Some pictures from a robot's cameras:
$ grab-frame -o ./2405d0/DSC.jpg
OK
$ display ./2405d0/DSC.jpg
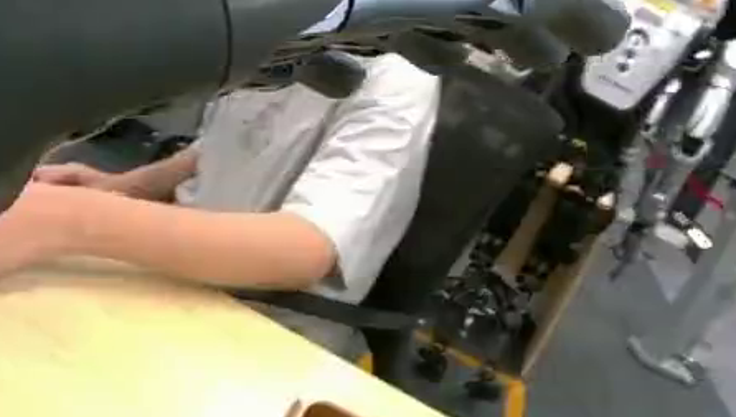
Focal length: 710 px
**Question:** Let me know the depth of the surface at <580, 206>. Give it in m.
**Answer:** 2.09 meters.

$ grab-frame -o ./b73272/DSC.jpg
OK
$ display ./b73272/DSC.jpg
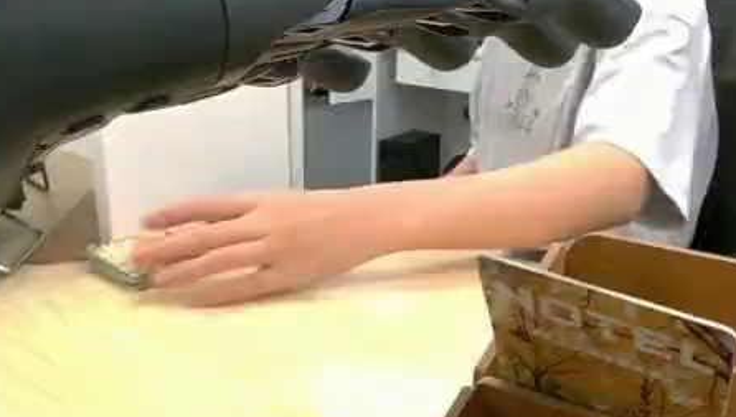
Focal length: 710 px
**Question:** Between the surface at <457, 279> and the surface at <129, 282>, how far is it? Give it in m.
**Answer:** 0.23 meters.

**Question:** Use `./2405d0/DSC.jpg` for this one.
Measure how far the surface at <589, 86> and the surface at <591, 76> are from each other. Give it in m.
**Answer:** 0.03 meters.

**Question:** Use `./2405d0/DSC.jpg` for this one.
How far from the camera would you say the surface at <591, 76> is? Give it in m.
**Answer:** 1.91 meters.

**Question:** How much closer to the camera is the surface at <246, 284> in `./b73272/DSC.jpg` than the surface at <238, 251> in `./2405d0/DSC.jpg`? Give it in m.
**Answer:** 0.19 meters.

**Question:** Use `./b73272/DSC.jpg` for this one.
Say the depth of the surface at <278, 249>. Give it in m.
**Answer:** 0.47 meters.

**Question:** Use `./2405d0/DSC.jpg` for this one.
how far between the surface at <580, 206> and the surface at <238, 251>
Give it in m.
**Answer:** 1.62 meters.

